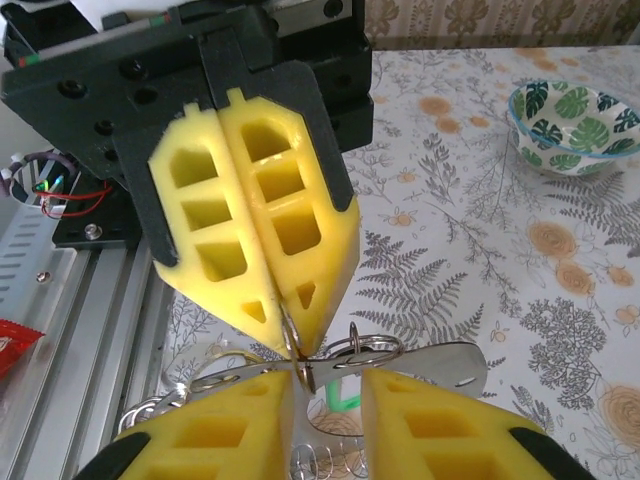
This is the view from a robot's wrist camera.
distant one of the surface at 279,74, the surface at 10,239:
the surface at 10,239
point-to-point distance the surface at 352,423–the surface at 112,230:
25 centimeters
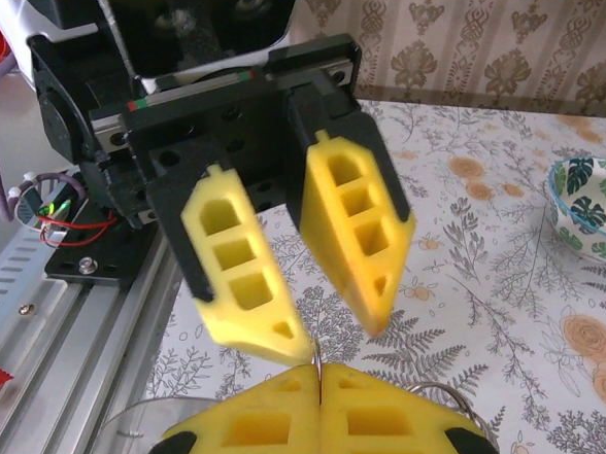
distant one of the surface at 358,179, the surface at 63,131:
the surface at 63,131
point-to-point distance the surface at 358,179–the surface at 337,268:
3 centimeters
